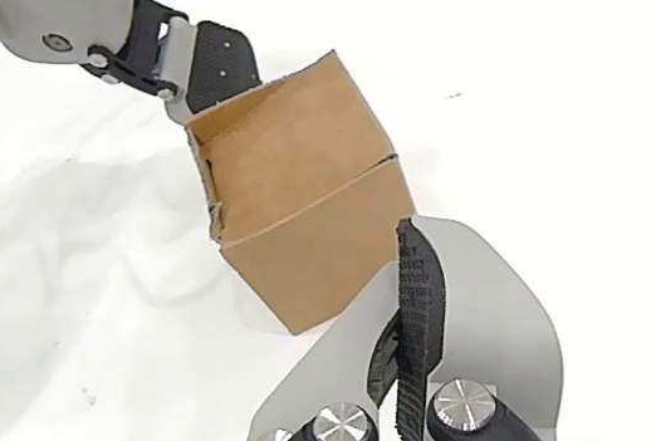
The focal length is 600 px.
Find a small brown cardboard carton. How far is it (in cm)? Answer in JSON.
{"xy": [303, 180], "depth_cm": 25.6}
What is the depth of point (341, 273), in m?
0.279
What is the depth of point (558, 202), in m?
0.301
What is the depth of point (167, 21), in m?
0.298
